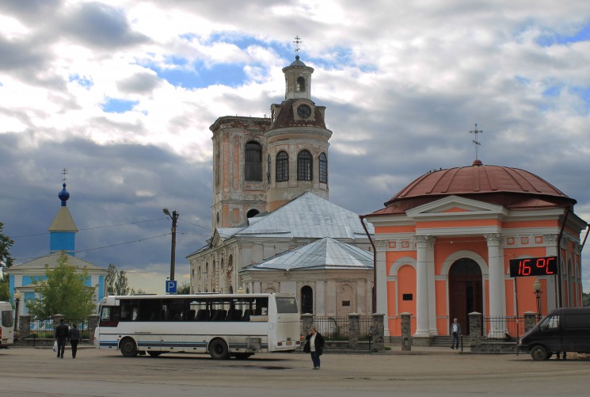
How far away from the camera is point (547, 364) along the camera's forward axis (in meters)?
25.6

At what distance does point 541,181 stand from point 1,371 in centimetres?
2784

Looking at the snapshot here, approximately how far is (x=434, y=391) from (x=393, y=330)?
944 inches

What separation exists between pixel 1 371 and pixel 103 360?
6.27m

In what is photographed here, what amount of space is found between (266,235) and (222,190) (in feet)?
58.3

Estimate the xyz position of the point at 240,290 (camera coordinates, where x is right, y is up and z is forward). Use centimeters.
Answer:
(-349, -587, 5540)

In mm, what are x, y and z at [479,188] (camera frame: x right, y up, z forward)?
(8687, 447, 40878)

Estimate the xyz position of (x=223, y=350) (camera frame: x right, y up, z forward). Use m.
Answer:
(-2.56, -5.46, 31.09)

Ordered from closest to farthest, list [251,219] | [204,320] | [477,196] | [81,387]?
[81,387] → [204,320] → [477,196] → [251,219]

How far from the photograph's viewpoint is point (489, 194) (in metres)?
40.3

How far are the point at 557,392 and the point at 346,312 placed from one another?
114 ft

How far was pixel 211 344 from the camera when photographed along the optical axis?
31.3 meters

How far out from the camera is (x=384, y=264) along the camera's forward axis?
41953 millimetres

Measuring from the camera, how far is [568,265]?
139 ft

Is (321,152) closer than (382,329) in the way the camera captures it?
No

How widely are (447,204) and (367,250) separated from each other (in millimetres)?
22941

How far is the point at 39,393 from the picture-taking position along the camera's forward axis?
692 inches

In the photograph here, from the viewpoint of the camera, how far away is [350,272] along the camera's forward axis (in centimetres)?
5169

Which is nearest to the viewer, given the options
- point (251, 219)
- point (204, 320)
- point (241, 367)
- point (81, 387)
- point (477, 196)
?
point (81, 387)

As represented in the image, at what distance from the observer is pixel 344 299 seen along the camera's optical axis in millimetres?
51764

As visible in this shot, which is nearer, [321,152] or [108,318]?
[108,318]

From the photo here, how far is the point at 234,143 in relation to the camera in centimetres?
7766

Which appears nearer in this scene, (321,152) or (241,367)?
(241,367)
